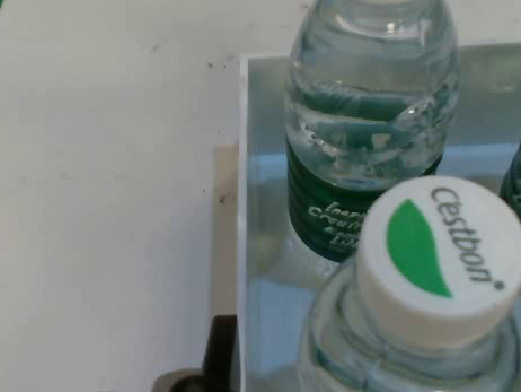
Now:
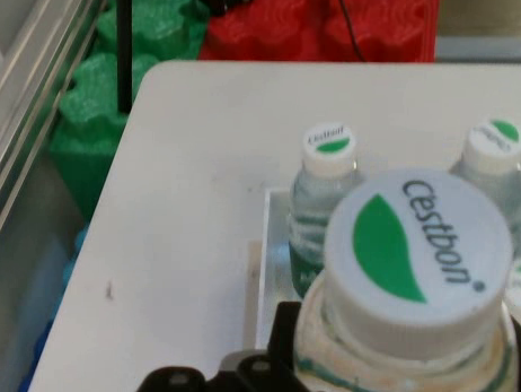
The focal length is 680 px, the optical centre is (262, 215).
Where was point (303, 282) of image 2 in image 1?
[314, 220]
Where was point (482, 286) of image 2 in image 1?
moved
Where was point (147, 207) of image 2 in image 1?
[49, 95]
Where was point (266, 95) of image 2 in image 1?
out of view
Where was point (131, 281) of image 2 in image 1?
[26, 215]
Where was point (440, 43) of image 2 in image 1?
out of view
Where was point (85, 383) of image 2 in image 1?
out of view
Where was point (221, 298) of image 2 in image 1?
[173, 239]
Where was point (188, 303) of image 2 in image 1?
[120, 248]
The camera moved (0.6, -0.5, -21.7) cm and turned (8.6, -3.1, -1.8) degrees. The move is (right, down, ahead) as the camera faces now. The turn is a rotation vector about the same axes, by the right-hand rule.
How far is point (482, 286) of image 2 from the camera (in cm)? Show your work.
Match in image 1: it moved, so can't triangulate
Depth ≈ 12.1 cm
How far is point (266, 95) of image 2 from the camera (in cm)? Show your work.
Match in image 1: out of view, so can't triangulate
Depth ≈ 70.7 cm
